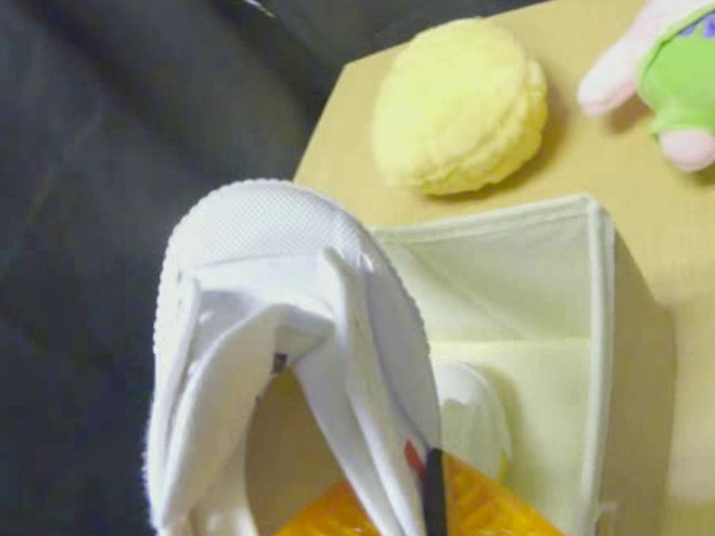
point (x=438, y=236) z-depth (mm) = 224
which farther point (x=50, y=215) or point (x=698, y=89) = point (x=50, y=215)
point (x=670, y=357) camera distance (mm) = 261
